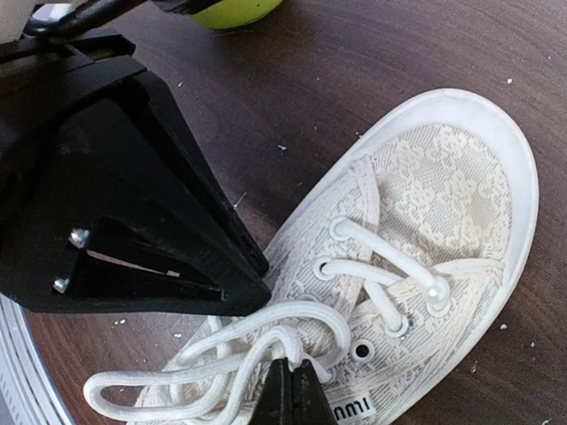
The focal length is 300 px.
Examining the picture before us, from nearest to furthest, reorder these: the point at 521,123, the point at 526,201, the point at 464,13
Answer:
1. the point at 526,201
2. the point at 521,123
3. the point at 464,13

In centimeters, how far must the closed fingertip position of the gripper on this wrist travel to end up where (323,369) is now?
1.1

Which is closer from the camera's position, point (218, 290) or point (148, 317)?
point (218, 290)

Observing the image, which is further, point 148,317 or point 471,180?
point 148,317

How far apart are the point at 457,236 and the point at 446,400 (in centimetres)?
8.4

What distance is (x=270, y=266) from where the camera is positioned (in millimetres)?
109

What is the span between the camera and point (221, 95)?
21.0 cm

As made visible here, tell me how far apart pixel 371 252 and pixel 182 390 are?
8.2cm

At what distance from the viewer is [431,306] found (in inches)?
3.56

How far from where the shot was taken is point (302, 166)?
0.17 metres

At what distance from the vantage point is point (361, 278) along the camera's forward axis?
3.86 inches

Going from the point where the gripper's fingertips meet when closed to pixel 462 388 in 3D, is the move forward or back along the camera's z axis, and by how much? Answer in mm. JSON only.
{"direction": "forward", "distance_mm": 20}

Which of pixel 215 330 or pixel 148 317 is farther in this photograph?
pixel 148 317

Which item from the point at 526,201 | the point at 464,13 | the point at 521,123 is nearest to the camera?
the point at 526,201

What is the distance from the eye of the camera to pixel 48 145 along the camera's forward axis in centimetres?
4.0

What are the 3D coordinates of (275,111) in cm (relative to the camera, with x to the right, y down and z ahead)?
(-0.8, -6.5, 19.0)

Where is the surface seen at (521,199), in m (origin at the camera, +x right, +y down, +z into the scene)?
(0.086, -0.004, 0.088)

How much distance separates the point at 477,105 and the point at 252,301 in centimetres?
11.4

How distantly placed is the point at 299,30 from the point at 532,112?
0.590ft

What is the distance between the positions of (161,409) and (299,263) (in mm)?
75

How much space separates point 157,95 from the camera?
0.08m

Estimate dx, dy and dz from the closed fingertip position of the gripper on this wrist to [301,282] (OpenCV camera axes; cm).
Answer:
(0.3, -3.0, 1.0)

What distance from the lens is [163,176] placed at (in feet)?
0.21

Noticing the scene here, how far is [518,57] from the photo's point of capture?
14.9cm

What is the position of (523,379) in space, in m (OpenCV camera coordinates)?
(0.119, 0.085, 0.102)

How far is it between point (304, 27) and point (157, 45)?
0.541ft

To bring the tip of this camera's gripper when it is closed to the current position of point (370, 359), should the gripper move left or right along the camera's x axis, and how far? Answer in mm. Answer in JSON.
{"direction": "right", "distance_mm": 26}
